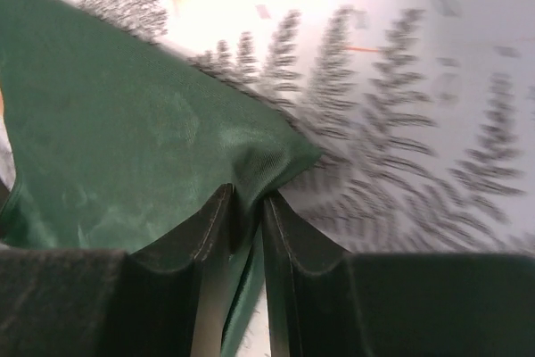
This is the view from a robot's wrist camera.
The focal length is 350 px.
Q1. Relative to my gripper, is the cloth at pixel (424, 129) on the left or the right?
a) left
b) right
A1. b

